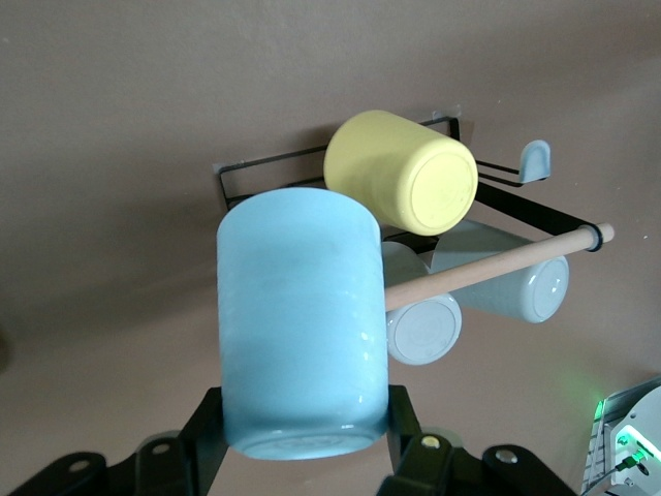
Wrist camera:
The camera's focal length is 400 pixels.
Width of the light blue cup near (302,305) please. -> 5.9 cm.
